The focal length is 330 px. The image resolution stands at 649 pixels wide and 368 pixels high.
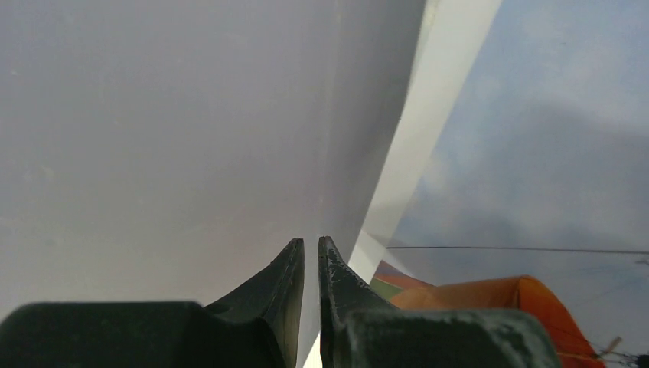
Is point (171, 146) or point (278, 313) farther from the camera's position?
point (171, 146)

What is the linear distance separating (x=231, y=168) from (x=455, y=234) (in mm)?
87

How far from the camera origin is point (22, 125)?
0.281 ft

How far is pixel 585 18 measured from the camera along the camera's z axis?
6.9cm

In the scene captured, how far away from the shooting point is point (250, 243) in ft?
0.52

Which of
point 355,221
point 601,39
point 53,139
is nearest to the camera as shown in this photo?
point 601,39

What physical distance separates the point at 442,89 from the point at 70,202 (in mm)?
121

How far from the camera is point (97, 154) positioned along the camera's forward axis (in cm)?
9.9

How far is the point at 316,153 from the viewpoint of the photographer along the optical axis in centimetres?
15.2

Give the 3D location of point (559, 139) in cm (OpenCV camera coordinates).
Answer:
(5.6, -1.2, 8.0)

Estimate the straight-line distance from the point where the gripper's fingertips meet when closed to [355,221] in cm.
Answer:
2.5

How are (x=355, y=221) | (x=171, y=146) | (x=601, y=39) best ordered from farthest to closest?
(x=355, y=221) > (x=171, y=146) > (x=601, y=39)

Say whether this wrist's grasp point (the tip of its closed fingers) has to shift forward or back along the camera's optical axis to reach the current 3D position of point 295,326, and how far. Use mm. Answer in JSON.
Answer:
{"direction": "back", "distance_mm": 50}

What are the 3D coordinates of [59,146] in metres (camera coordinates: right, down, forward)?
(-0.077, -0.012, 0.092)

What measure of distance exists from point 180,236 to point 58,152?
5.3cm

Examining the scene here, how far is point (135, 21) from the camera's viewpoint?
0.09 m

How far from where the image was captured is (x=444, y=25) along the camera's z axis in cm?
9.6

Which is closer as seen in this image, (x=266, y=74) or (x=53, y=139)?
(x=53, y=139)

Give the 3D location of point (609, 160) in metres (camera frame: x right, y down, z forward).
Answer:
(0.063, -0.006, 0.073)

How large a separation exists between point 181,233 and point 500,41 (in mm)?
128

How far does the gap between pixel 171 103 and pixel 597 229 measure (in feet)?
0.41

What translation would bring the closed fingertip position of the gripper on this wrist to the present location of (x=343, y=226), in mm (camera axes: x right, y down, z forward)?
(15, -5, 20)

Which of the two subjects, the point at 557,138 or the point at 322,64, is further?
the point at 322,64

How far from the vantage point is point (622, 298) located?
0.08 m

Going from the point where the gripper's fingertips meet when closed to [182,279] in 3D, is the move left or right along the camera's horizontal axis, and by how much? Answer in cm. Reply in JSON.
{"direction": "left", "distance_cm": 5.7}

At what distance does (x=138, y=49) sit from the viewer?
3.58 inches

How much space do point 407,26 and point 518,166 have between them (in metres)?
0.06
